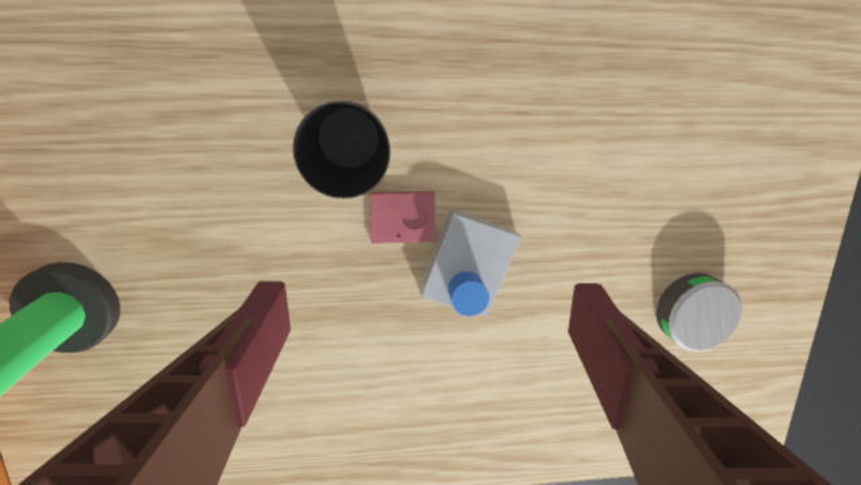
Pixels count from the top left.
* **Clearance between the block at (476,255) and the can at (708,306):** 7 in
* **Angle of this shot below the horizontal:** 71°
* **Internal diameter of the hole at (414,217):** 1 in
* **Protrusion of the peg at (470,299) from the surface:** 1 in
